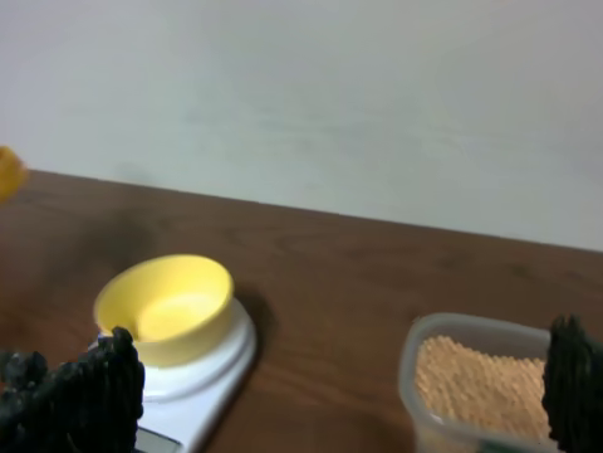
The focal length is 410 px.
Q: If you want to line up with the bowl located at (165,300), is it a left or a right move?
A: Left.
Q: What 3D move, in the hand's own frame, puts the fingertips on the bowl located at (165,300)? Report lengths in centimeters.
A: Left 17.9cm, then down 17.6cm, then forward 27.9cm.
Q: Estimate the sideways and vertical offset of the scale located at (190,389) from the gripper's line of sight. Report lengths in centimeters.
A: Left 12.6cm, then down 20.3cm.
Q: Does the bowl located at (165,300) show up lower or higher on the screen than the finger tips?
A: Higher.
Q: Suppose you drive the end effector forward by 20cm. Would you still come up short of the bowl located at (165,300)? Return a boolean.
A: True
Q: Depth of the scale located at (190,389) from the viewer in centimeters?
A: 35.0cm.
